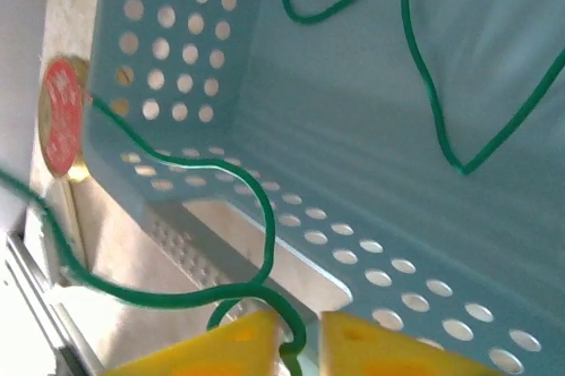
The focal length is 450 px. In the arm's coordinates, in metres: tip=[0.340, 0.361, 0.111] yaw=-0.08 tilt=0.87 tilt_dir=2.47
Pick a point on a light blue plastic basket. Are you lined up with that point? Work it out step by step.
Light blue plastic basket: pixel (529, 256)
Spot straight below the gripper: (481, 260)
Gap right in the image ≈ 0.016 m
Gap up in the image ≈ 0.004 m
Image right, in the arm's axes = (cos(yaw), sin(yaw)) = (cos(-0.08), sin(-0.08)) = (0.997, -0.080)
Image up, in the arm's axes = (-sin(yaw), cos(yaw)) = (0.080, 0.997)
Move = gap right × image right + gap up × image up = 0.016 × (0.997, -0.080) + 0.004 × (0.080, 0.997) = (0.016, 0.003) m
Target = tip + move = (0.340, 0.361) + (0.016, 0.003) = (0.356, 0.364) m
Length of the move = √(0.016² + 0.003²) = 0.016 m
Lined up (within 0.02 m)? 0.016 < 0.02, so yes
